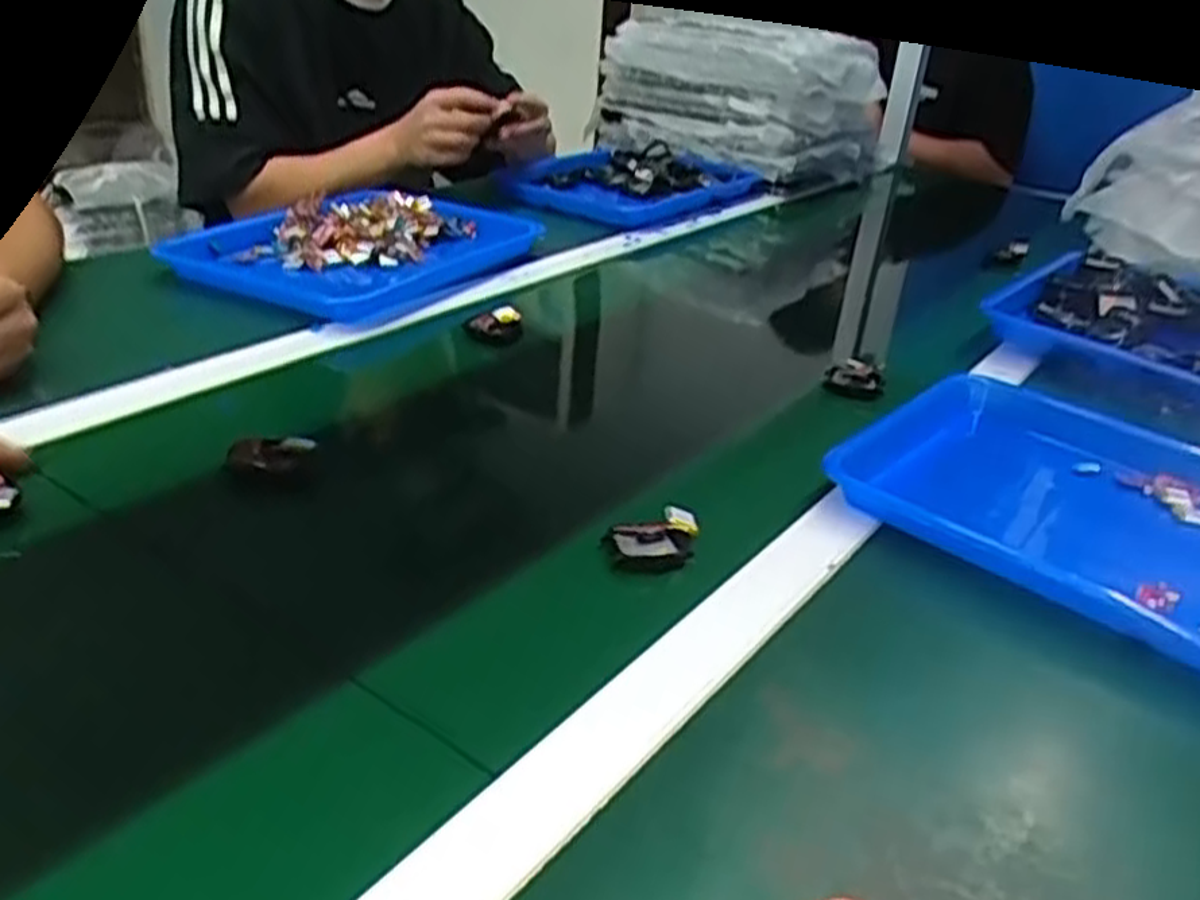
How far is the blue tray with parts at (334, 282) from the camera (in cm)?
96.6
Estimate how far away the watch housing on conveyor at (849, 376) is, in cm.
82.7
